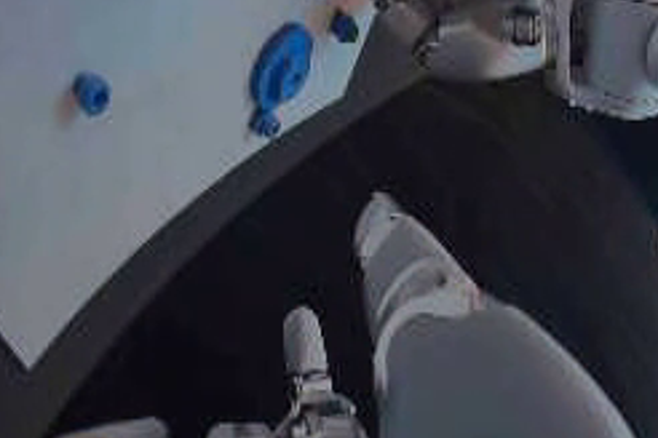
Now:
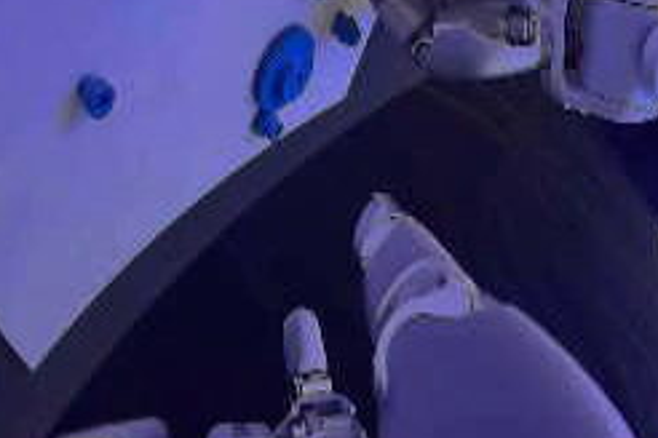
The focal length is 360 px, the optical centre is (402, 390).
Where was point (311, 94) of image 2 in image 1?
[309, 93]
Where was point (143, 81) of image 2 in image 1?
[137, 80]
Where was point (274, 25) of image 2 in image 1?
[271, 23]
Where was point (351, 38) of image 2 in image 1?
[349, 37]
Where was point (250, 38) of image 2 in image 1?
[247, 36]
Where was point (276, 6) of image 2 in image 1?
[274, 4]
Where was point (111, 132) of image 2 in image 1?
[106, 130]
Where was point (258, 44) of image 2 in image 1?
[255, 41]
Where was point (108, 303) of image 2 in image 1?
[105, 301]
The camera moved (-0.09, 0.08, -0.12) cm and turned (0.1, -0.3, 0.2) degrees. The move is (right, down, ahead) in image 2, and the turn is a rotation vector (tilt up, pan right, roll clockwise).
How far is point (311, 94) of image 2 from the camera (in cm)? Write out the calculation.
In image 1: (309, 93)
Lens distortion: too large to triangulate
Depth ≈ 30.7 cm
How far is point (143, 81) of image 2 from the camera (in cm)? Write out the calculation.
In image 1: (137, 80)
Lens distortion: too large to triangulate
Depth ≈ 13.3 cm
